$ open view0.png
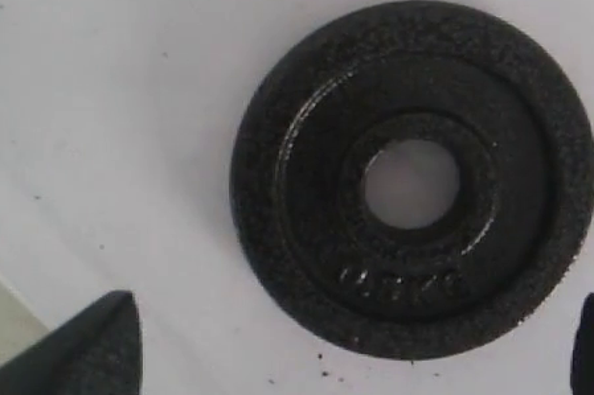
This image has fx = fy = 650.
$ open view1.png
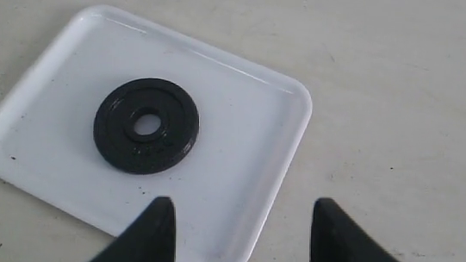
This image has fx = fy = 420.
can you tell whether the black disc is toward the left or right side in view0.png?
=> right
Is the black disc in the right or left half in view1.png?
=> left
